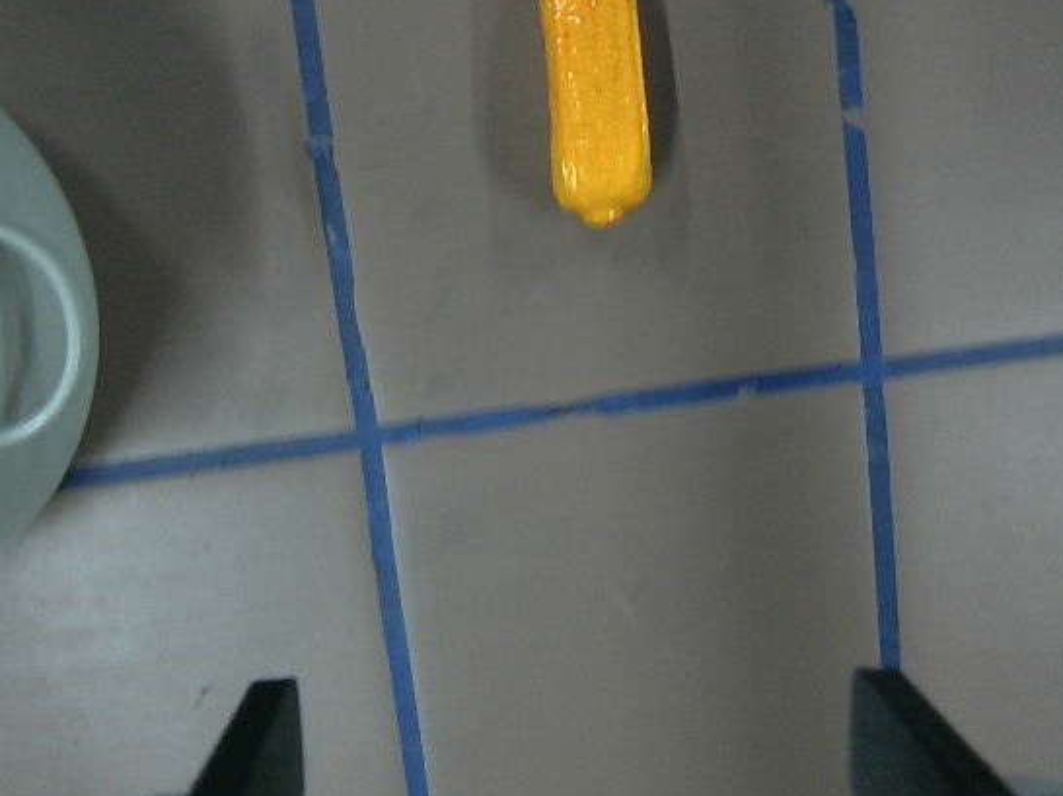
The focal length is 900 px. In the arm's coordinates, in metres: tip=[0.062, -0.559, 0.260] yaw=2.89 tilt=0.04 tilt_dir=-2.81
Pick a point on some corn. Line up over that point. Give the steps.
Corn: pixel (600, 125)
Spot straight below the gripper: (513, 454)
Offset right in the picture ≈ 0.036 m
Offset up in the picture ≈ 0.140 m
Picture right, in the arm's axes = (cos(yaw), sin(yaw)) = (cos(2.89), sin(2.89)) = (-0.969, 0.249)
Picture up, in the arm's axes = (-sin(yaw), cos(yaw)) = (-0.249, -0.969)
Move = offset right × picture right + offset up × picture up = 0.036 × (-0.969, 0.249) + 0.140 × (-0.249, -0.969) = (-0.070, -0.127) m
Target = tip + move = (0.062, -0.559) + (-0.070, -0.127) = (-0.008, -0.686) m
Distance to move = √((-0.070)² + (-0.127)²) = 0.145 m
Already lined up (within 0.02 m)? 0.145 ≥ 0.02, so no
